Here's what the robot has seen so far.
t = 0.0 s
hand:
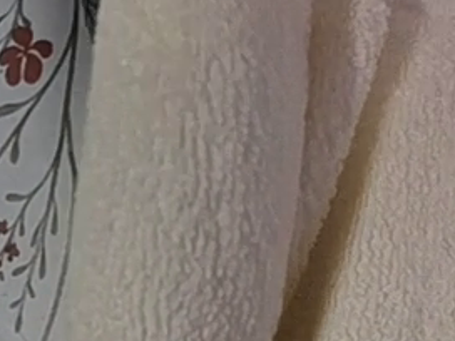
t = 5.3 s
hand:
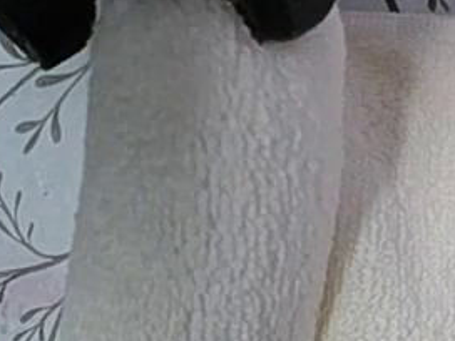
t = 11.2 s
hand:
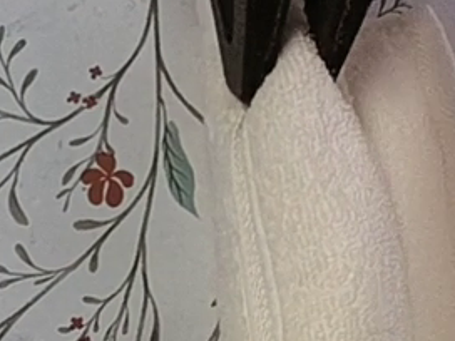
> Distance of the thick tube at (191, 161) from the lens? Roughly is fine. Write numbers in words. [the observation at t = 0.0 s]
Seventy-six millimetres
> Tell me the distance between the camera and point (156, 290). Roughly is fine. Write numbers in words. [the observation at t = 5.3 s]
Seventy-seven millimetres
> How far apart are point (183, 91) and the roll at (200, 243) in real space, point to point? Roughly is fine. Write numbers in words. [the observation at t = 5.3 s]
Twenty-one millimetres
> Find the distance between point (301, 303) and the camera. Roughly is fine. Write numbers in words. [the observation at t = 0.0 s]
Ninety-nine millimetres
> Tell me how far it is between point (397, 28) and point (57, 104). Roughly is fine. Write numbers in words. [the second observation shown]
Seventy-eight millimetres
